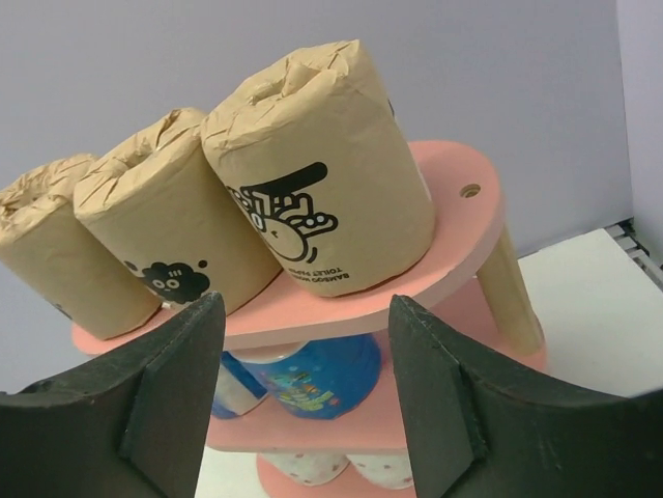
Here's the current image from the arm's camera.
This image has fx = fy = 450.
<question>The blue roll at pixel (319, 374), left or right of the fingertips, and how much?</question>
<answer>Right: 0.7 centimeters.</answer>
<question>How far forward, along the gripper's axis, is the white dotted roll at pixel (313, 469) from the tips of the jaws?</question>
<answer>5.7 centimeters.</answer>
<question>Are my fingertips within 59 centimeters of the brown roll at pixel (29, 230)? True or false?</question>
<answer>True.</answer>
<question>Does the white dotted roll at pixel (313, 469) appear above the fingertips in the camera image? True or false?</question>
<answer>False.</answer>
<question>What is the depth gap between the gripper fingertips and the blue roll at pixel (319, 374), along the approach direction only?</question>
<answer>7.7 centimeters.</answer>
